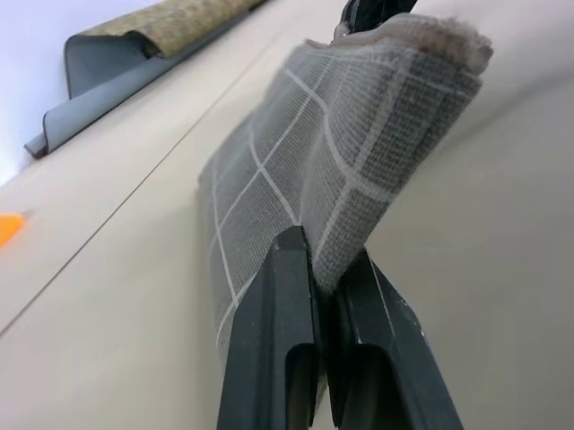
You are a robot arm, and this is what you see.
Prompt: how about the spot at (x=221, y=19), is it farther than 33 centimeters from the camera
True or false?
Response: true

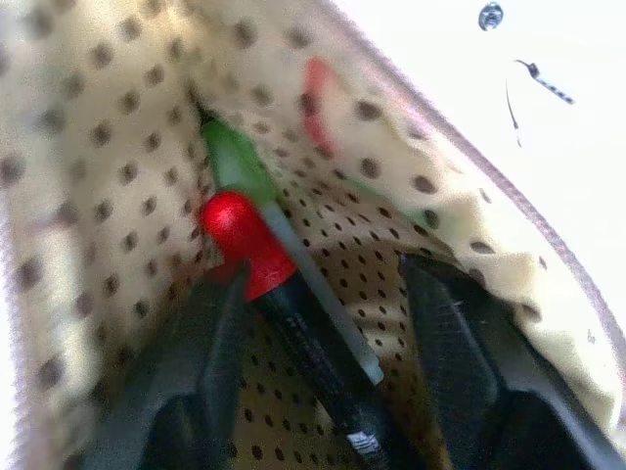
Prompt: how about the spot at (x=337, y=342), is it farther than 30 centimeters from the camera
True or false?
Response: false

